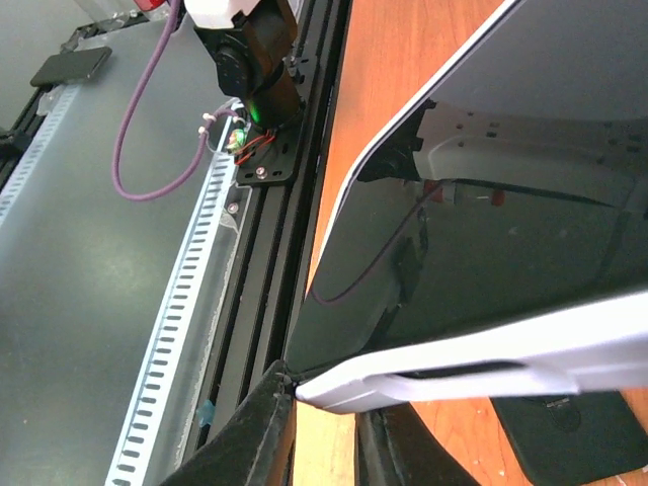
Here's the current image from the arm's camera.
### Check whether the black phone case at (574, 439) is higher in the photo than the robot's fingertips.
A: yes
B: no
B: no

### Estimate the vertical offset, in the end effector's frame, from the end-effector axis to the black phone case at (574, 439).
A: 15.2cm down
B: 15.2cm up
A: 15.2cm down

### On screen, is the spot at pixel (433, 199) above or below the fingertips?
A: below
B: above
B: above

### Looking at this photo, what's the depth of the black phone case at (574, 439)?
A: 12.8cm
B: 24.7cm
B: 24.7cm

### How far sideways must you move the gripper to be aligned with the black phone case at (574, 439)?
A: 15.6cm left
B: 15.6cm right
B: 15.6cm right

